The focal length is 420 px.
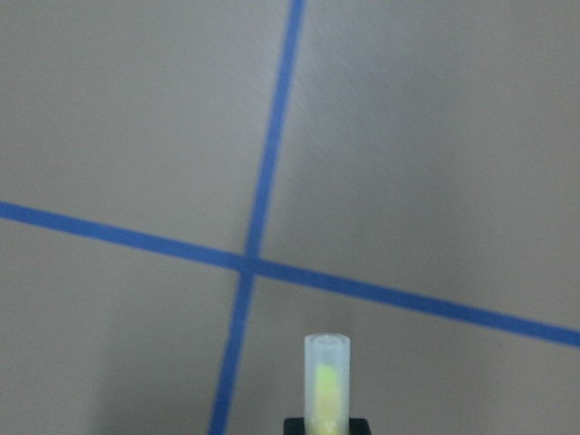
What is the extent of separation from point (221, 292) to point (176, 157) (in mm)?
95

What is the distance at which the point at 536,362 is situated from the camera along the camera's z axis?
0.259m

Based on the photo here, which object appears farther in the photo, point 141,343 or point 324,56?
point 324,56

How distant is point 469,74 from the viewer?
11.53 inches

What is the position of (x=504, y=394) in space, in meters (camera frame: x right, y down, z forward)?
(0.131, 0.110, 0.256)

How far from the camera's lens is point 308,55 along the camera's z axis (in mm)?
294

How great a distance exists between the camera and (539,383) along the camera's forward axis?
10.13 inches

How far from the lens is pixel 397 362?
0.258 metres

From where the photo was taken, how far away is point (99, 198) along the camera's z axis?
0.274 m

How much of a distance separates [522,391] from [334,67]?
0.794ft

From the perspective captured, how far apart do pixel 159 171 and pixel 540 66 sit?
275 mm

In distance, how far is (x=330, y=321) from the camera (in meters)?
0.262

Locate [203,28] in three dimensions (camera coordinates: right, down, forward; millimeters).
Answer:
(-61, -133, 296)

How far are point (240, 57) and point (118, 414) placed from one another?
24.4 centimetres

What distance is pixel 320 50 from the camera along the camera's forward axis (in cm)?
29.4

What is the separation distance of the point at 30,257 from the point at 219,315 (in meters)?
0.127

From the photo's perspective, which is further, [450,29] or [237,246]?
[450,29]

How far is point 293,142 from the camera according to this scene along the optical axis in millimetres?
282

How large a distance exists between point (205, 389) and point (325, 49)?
0.784 ft

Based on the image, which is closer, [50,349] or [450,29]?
[50,349]

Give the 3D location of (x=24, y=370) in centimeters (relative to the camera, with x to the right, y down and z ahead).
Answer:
(-16.2, 9.4, 25.4)
